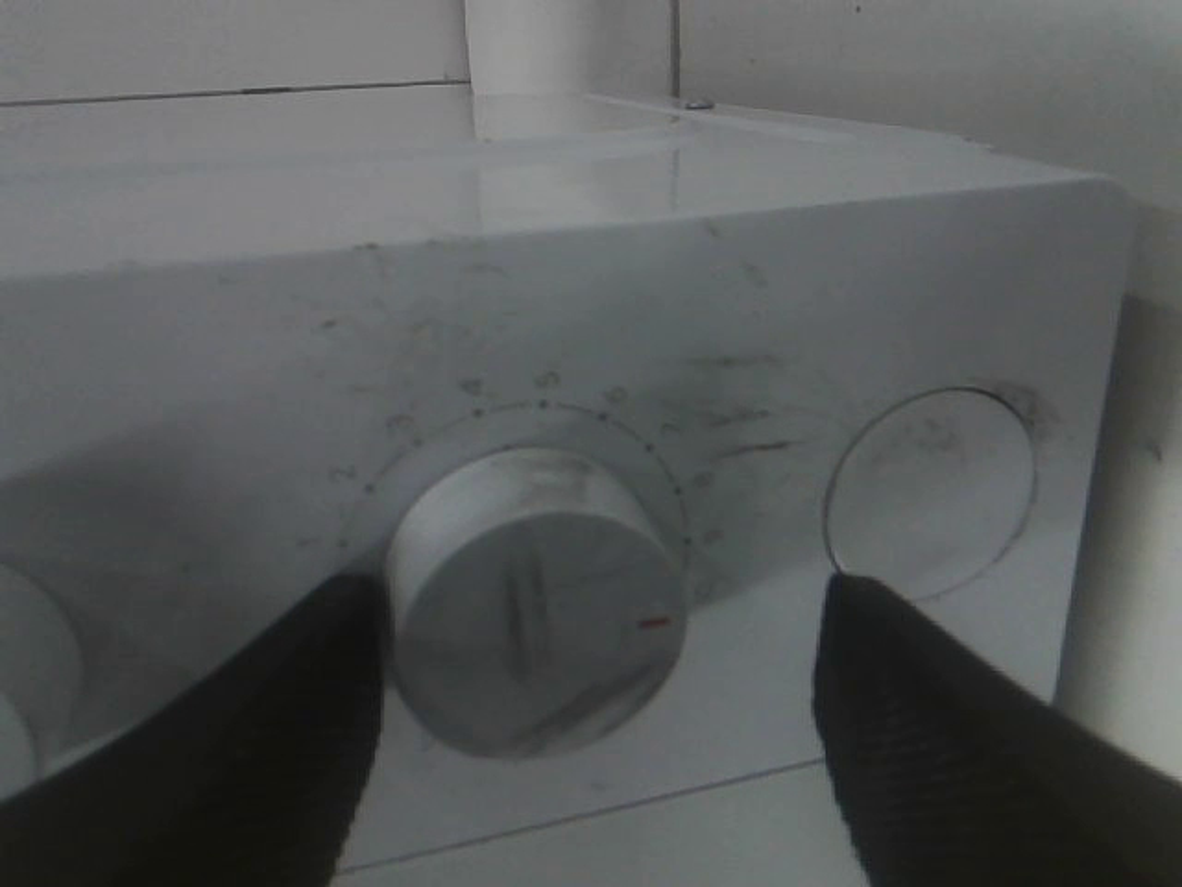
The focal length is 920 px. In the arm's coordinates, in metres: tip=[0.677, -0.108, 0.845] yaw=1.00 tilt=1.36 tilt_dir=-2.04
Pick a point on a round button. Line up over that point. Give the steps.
Round button: pixel (924, 488)
Going straight down, the gripper lands at: (592, 648)
Error right in the picture ≈ -0.013 m (measured parallel to the ground, though from here the point appears right of the landing spot)
Error up in the picture ≈ 0.011 m
Picture right, in the arm's axes = (cos(yaw), sin(yaw)) = (cos(1.00), sin(1.00)) = (0.540, 0.841)
Picture up, in the arm's axes = (-sin(yaw), cos(yaw)) = (-0.841, 0.540)
Move = error right × picture right + error up × picture up = -0.013 × (0.540, 0.841) + 0.011 × (-0.841, 0.540) = (-0.016, -0.005) m
Target = tip + move = (0.677, -0.108) + (-0.016, -0.005) = (0.661, -0.113) m
Distance to move = √((-0.016)² + (-0.005)²) = 0.017 m
Lined up before the move (within 0.02 m)? 0.017 < 0.02, so yes
